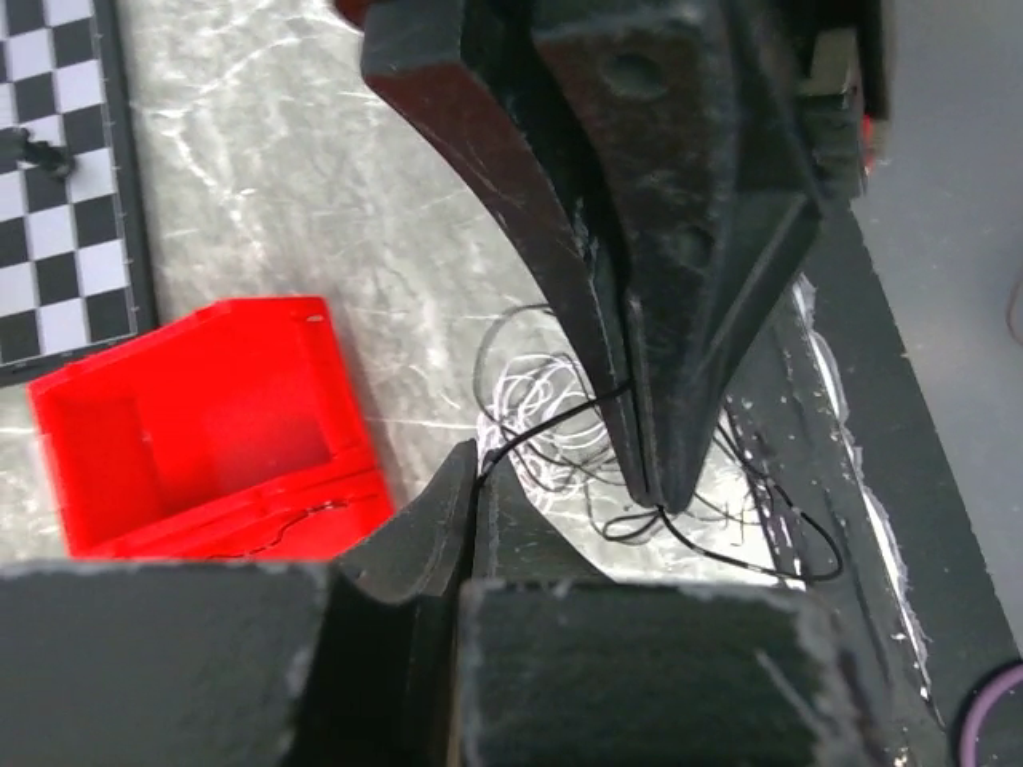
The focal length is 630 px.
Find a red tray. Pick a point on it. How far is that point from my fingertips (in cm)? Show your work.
Where the fingertips would meet: pixel (484, 462), depth ≈ 14.9 cm
Red tray: pixel (208, 438), depth ≈ 44.3 cm
Ahead = object depth - fingertip depth = 44.3 - 14.9 = 29.4 cm
Right of the fingertips ≈ -20.8 cm
Down from the fingertips ≈ 1.9 cm
Distance = √(ahead² + right² + down²) = √(29.4² + (-20.8)² + 1.9²) = 36.1 cm
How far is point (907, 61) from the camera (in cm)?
41.4
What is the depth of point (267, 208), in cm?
45.7
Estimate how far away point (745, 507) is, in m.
0.402
